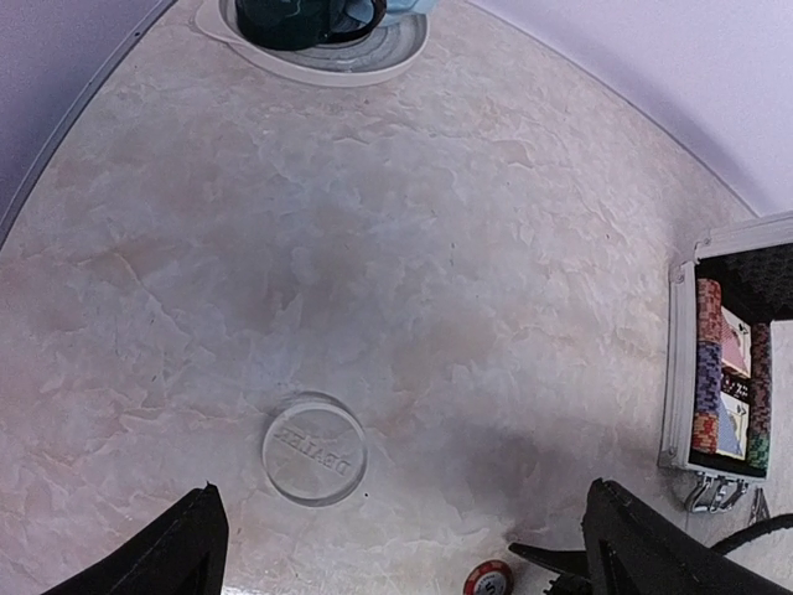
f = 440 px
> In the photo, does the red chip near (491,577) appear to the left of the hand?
Nope.
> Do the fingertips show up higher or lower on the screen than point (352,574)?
Higher.
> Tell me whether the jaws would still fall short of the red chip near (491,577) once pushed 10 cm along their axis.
Nope.
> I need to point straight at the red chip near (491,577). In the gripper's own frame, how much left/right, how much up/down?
6.4 cm right and 19.9 cm down.
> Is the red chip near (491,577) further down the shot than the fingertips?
Yep.
